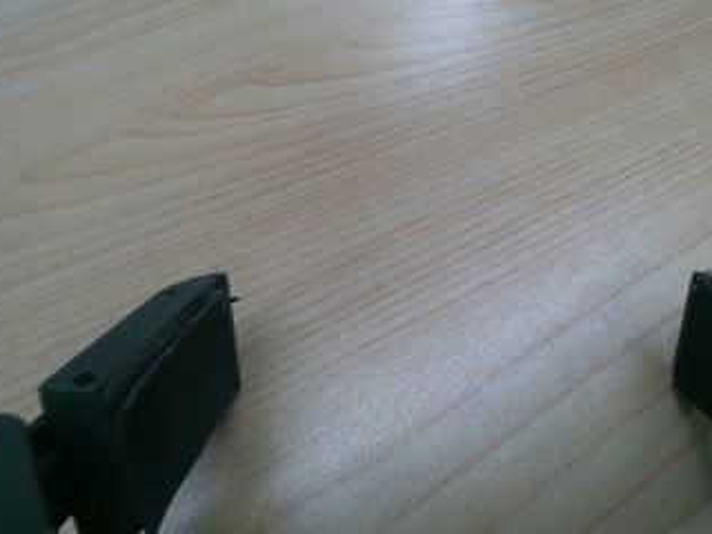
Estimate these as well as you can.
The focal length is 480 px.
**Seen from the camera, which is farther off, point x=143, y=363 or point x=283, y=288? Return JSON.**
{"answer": "point x=283, y=288"}

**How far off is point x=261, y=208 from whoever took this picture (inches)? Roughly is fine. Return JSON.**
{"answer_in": 5}

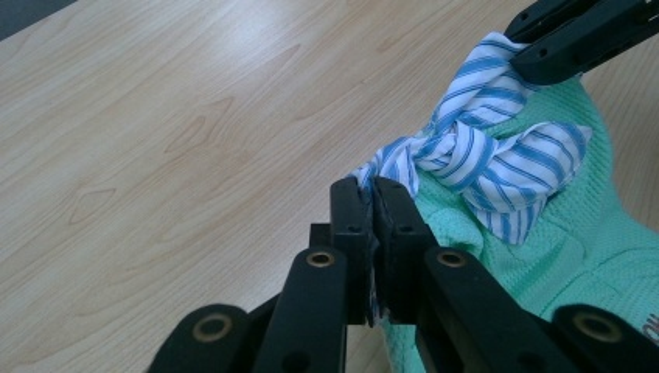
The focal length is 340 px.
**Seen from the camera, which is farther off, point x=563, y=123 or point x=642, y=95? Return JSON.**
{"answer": "point x=642, y=95"}

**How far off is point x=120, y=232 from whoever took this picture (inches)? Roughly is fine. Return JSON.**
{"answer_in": 8}

